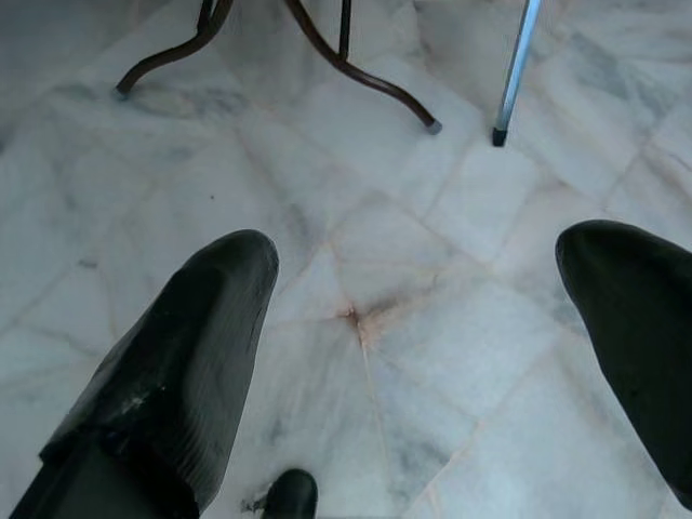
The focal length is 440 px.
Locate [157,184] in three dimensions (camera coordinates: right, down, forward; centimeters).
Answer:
(-35.5, -13.5, 81.3)

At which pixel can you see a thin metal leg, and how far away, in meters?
(518,65), 0.768 meters

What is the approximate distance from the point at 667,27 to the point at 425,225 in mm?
766

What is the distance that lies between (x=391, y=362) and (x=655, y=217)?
58.0 centimetres

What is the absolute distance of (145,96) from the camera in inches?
33.87

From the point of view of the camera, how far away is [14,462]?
61.8cm

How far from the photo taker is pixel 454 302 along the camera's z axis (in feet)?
2.411

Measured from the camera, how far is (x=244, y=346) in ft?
0.260

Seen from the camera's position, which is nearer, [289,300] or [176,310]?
[176,310]

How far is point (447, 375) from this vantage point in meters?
0.690

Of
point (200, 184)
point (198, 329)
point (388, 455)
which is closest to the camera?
point (198, 329)

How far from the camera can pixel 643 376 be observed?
74mm

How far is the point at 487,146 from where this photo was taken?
33.58 inches

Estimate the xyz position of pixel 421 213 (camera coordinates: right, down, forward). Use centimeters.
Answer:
(13.2, -7.9, 79.4)

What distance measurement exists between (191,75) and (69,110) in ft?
0.800

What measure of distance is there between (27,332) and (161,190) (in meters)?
0.315

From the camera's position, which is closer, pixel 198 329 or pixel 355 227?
pixel 198 329

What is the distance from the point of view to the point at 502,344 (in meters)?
0.714
